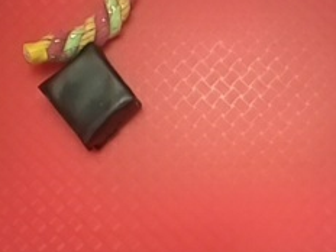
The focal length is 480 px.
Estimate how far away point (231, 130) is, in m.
0.301
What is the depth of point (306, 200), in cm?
29.8
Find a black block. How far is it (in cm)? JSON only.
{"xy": [89, 96], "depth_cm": 28.5}
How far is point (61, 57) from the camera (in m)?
0.293
